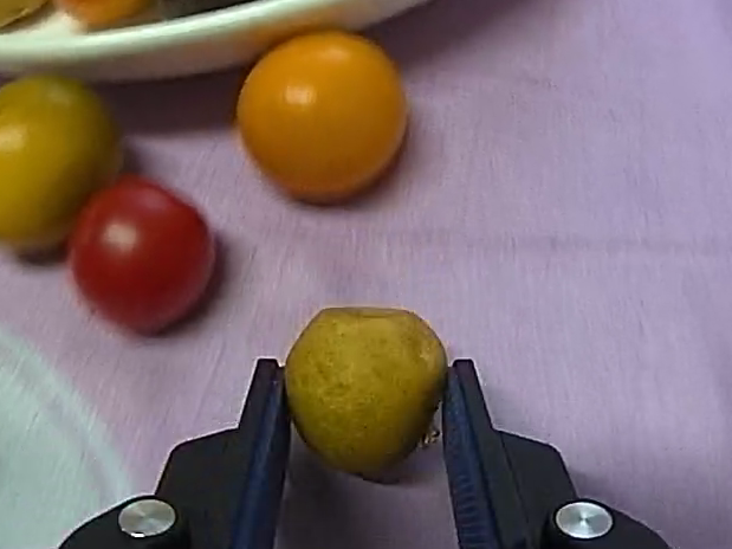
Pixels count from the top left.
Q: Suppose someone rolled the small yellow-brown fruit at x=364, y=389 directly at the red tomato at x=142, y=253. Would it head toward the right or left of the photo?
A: Left.
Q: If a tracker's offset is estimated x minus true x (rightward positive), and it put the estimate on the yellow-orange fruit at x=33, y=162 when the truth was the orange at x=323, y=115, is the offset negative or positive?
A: Negative.
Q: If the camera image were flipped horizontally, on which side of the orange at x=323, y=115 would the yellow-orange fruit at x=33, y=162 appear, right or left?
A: Right.
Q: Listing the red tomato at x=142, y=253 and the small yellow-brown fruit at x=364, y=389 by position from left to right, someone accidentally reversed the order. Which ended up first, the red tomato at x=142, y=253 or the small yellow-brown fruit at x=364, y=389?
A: The small yellow-brown fruit.
